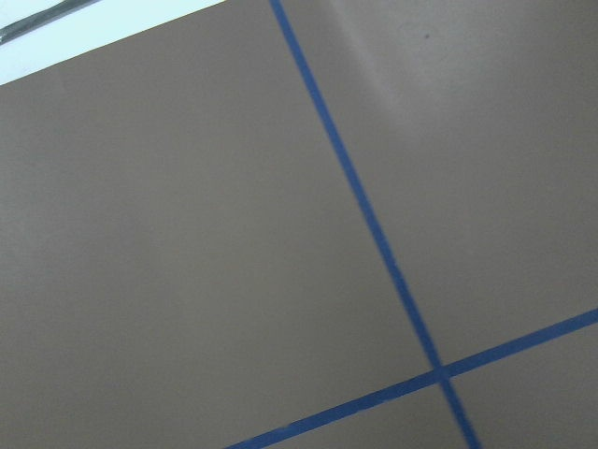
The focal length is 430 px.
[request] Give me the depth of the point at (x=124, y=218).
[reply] roughly 42.1 centimeters
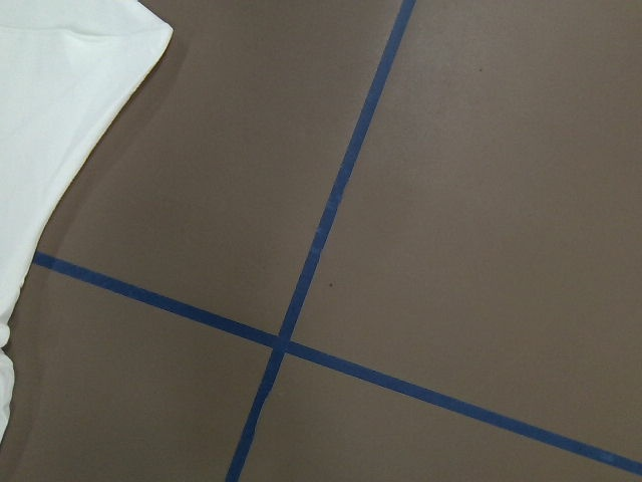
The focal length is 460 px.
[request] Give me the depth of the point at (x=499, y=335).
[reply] roughly 37.3 centimeters
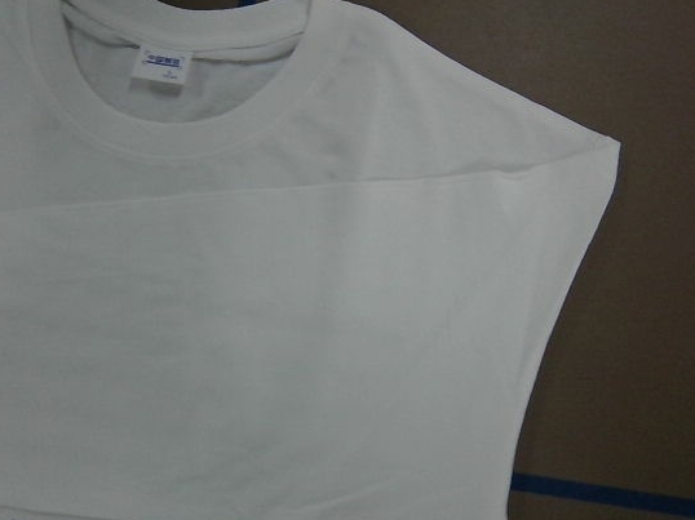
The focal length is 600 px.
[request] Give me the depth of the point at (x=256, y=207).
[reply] roughly 34.8 centimeters
